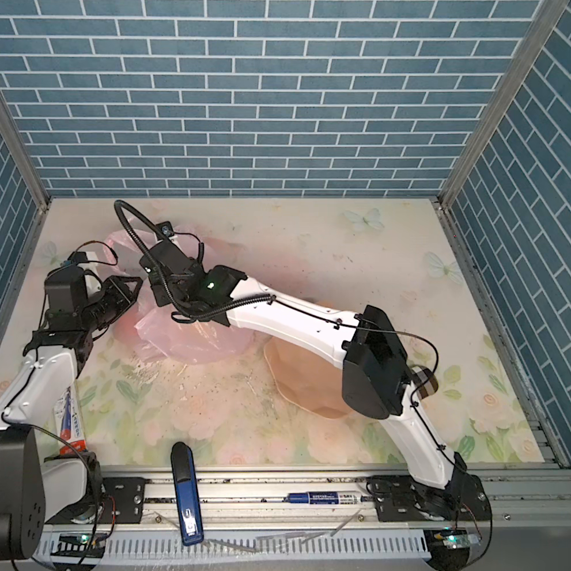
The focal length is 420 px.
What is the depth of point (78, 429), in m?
0.819
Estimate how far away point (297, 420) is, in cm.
84.4
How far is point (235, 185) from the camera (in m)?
1.248
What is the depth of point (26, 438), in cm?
42.5
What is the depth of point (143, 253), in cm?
62.7
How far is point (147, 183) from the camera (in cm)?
123.2
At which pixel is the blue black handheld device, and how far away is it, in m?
(182, 461), 0.773 m
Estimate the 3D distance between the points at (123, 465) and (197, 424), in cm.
15.4
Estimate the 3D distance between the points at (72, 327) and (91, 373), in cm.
27.4
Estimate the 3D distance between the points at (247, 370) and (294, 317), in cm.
38.3
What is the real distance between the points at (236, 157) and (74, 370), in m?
0.723
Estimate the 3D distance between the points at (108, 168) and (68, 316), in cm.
61.3
